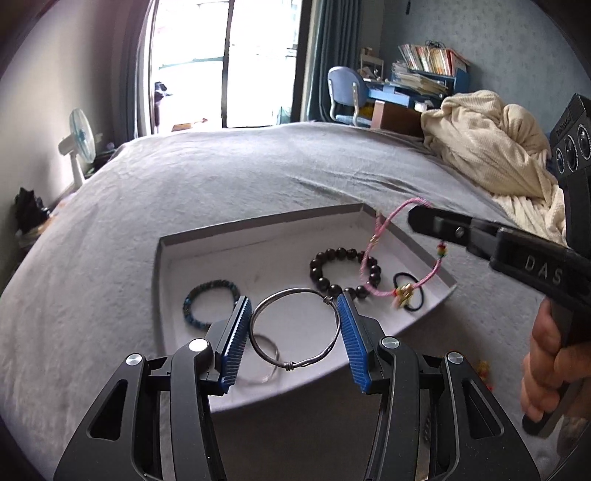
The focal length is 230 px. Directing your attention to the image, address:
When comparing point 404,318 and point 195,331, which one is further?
point 404,318

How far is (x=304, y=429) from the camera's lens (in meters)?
0.124

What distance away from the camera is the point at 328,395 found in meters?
0.148

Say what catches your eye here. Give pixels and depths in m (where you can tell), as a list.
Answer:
- cream blanket (491, 148)
- black hair tie (422, 298)
- grey bedspread (222, 178): 0.444 m
- grey tray (259, 229): 0.279 m
- dark bead bracelet (331, 256)
- silver wire bangle (296, 328)

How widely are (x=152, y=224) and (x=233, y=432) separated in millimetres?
301

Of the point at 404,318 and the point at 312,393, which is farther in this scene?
the point at 404,318

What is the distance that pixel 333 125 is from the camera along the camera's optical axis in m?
0.937

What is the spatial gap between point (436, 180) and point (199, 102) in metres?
2.622

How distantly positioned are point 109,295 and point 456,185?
1.017 metres

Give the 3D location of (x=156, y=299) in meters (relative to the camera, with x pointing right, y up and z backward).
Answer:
(-0.119, -0.047, -0.165)

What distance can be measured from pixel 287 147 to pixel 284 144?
0.030 m

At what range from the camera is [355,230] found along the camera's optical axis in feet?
1.100

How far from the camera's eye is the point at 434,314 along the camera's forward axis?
219 mm

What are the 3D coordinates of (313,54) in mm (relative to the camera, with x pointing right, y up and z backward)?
(175, 1917, -1699)

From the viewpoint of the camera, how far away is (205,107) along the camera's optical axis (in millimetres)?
2177

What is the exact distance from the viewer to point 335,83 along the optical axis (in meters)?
1.214

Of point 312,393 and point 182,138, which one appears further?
point 182,138

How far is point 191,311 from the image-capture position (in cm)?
19.4
